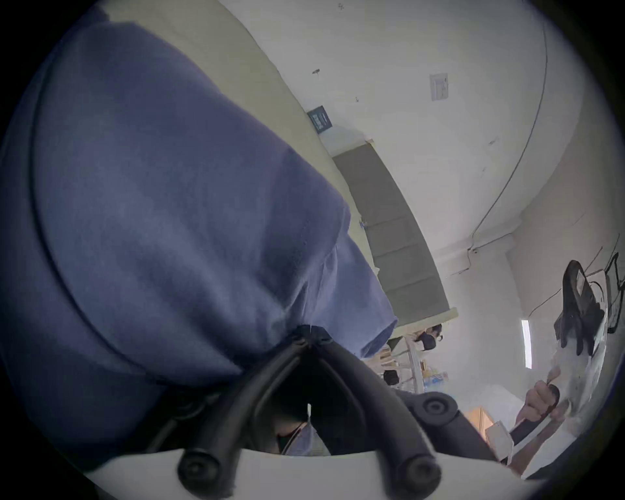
Q: What's the distance from my viewpoint to point [460, 184]? (Unit: mm) Number only.
A: 1652
Q: How far back from the lens is point [426, 106]? (Unit: mm) Number only.
A: 878
Q: Which is closer: point [417, 288], point [355, 165]?
A: point [417, 288]
Q: Taking 2000 mm as the threshold, is point [396, 112] beyond it from the camera?
A: No.
Q: How far is point [436, 201] from me, looking through this camera? (Unit: mm) Number only.
A: 1961
Q: What distance is there between point [436, 201] and point [396, 112]? (Unit: mm) Number only.
A: 1457
Q: Please report the distance between the lens and point [381, 202]. (Unit: mm) Number only.
A: 899
